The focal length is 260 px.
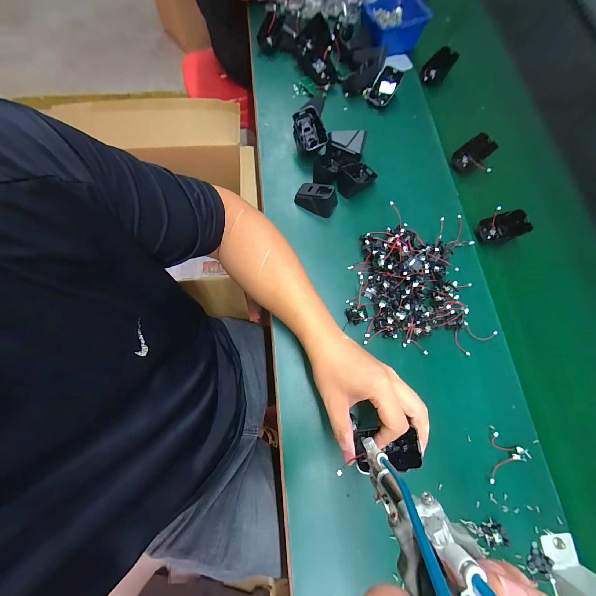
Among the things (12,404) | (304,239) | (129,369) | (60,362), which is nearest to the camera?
(12,404)

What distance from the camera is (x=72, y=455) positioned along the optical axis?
0.217 metres

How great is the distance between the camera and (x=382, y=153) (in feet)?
1.610

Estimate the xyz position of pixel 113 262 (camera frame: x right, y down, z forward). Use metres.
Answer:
(-0.177, -0.034, 0.249)

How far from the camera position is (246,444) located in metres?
0.476

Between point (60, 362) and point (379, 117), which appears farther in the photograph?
point (379, 117)

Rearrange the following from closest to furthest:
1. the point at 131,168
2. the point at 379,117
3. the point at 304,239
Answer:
the point at 131,168
the point at 304,239
the point at 379,117

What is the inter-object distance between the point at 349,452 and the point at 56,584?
25.2 centimetres

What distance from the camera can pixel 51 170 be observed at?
0.615 ft

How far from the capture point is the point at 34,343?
19.1cm

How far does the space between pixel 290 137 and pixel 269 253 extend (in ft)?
0.925

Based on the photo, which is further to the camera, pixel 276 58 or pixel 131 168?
pixel 276 58

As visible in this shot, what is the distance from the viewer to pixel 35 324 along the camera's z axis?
19.1cm

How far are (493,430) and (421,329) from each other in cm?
15.9

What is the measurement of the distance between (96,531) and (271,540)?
32.0 cm

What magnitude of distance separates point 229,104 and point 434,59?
1.557 feet

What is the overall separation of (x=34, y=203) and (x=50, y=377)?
0.131 m

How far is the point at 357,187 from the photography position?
1.439ft

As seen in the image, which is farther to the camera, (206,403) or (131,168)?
(206,403)

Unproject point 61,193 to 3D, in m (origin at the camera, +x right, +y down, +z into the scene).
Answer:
(-0.178, -0.079, 0.195)

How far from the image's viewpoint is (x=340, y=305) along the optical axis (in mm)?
402

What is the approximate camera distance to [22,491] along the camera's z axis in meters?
0.181

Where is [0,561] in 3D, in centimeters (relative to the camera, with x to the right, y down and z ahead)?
(-18.8, 16.6, 16.4)
